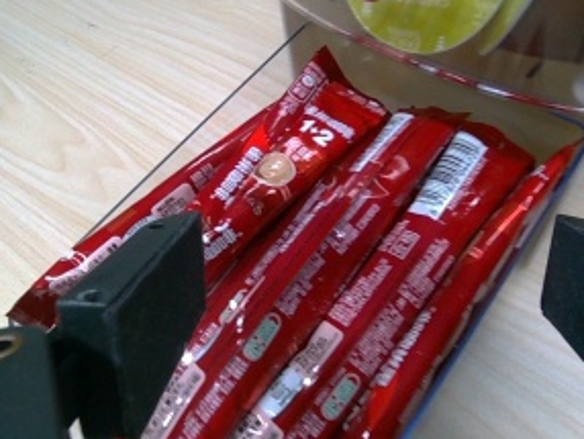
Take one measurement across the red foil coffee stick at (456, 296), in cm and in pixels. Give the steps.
Physical size ≈ 1.1 cm
Endpoints: (441, 286), (476, 310)
Size in pixels = √((476 − 441)² + (310 − 286)²) = 42 px
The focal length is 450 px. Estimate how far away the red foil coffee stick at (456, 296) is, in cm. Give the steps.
Depth = focal length × physical size ÷ size in pixels = 450 × 1.1 ÷ 42 = 11.8 cm
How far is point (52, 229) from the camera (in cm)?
23.6
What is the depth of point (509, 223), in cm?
12.9
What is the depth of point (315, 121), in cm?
16.6
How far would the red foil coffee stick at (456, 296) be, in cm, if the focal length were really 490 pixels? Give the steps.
Depth = focal length × physical size ÷ size in pixels = 490 × 1.1 ÷ 42 = 12.8 cm
